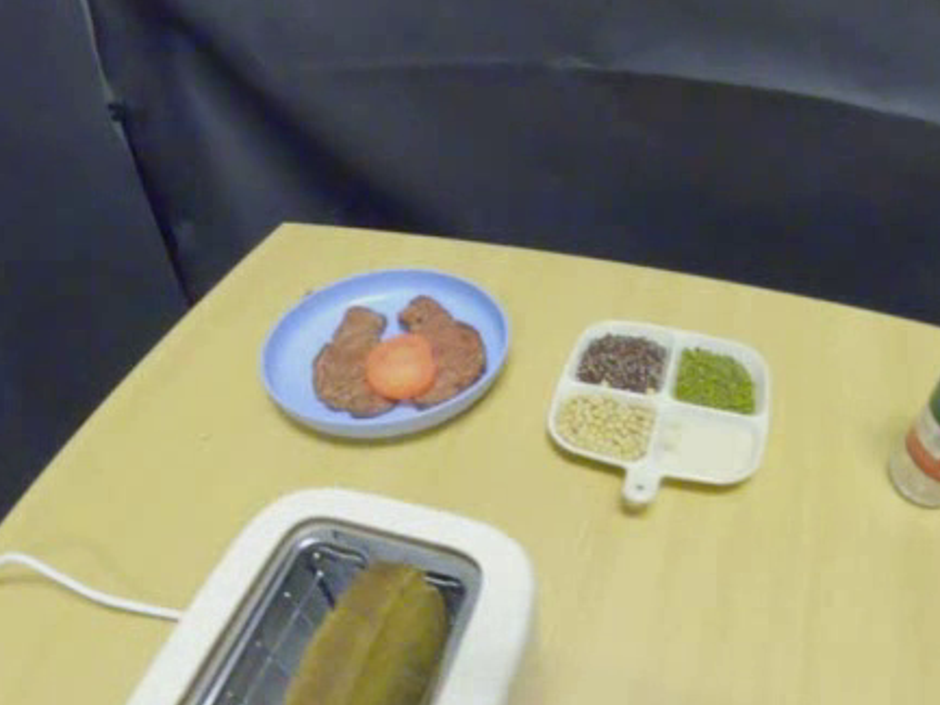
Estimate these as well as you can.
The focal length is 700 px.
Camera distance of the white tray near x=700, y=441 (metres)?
0.479
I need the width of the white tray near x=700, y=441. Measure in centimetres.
16.1
